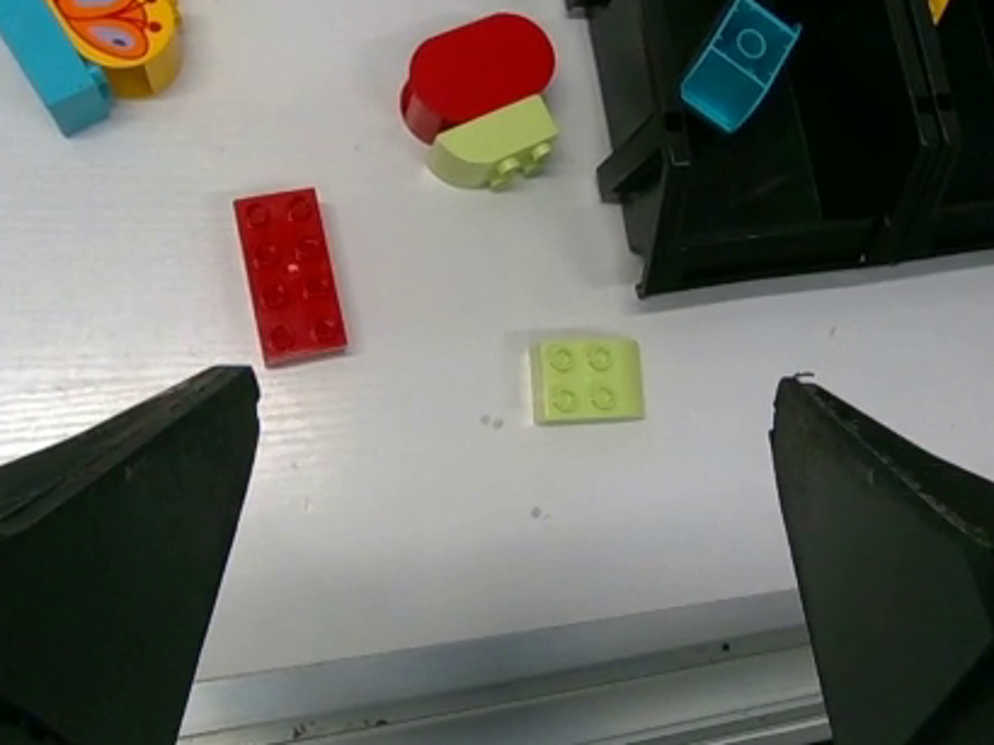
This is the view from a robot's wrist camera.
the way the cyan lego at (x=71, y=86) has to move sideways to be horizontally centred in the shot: right.
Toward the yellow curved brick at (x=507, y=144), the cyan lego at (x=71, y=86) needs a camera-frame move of 15.6 centimetres to the right, 1.6 centimetres down and 3.9 centimetres forward.
